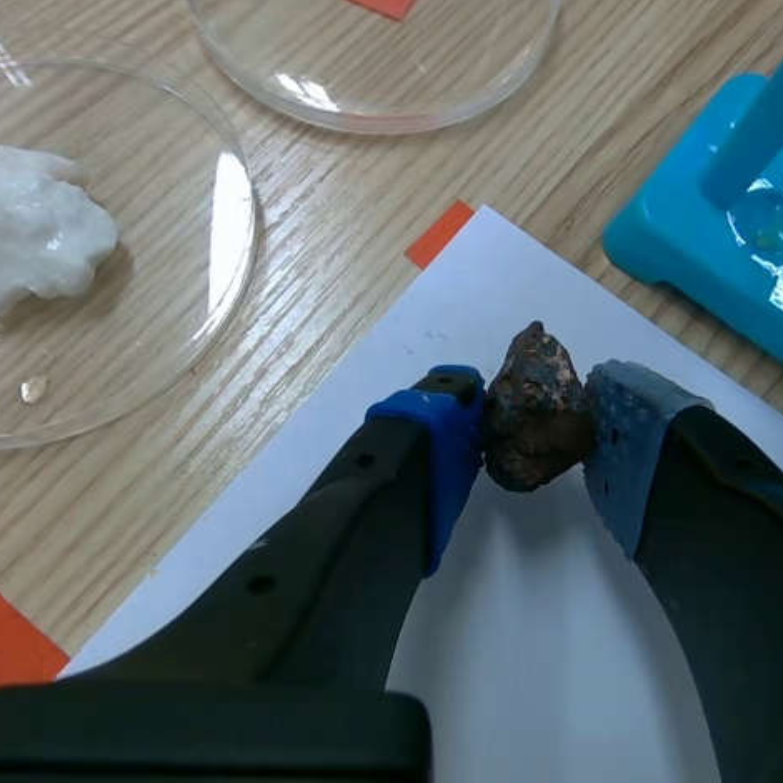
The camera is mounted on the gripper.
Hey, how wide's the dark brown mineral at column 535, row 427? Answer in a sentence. The width across the dark brown mineral at column 535, row 427 works out to 2.0 centimetres.
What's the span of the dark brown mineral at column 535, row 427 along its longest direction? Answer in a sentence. The longest side of the dark brown mineral at column 535, row 427 is approximately 3.1 centimetres.
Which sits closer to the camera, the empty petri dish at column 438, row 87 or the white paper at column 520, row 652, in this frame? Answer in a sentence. Of the empty petri dish at column 438, row 87 and the white paper at column 520, row 652, the lower depth value goes to the white paper.
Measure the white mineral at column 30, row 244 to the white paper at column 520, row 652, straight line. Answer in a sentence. distance from the white mineral at column 30, row 244 to the white paper at column 520, row 652 is roughly 11.5 centimetres
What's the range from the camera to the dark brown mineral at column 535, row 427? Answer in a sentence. The distance from the camera to the dark brown mineral at column 535, row 427 comes out to 11.5 centimetres.
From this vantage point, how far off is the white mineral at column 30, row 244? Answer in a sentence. The distance from the camera to the white mineral at column 30, row 244 comes out to 11.8 centimetres.
